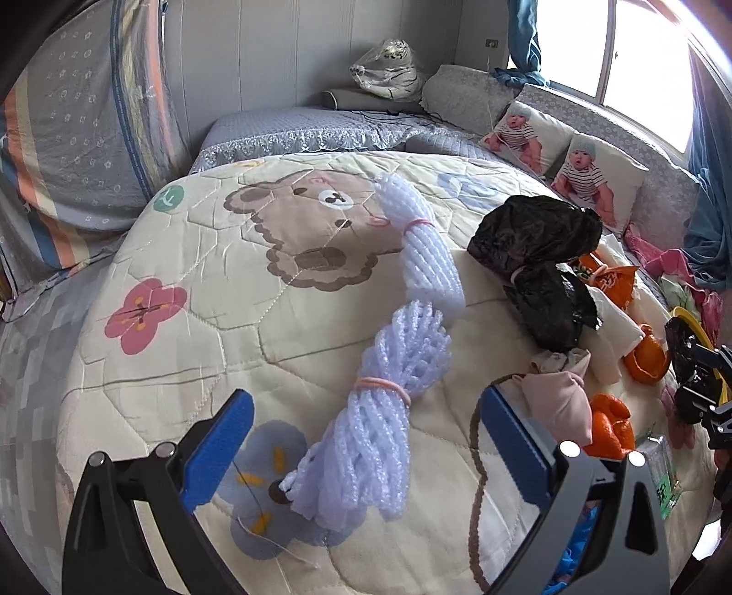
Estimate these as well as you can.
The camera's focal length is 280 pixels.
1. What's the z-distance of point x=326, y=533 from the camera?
Approximately 10.4 centimetres
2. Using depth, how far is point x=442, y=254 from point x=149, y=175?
Approximately 167.0 centimetres
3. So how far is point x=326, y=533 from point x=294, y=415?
Approximately 6.9 centimetres
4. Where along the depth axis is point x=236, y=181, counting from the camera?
Approximately 33.1 centimetres
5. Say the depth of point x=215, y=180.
Approximately 33.5 centimetres
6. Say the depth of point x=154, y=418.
Approximately 12.9 centimetres
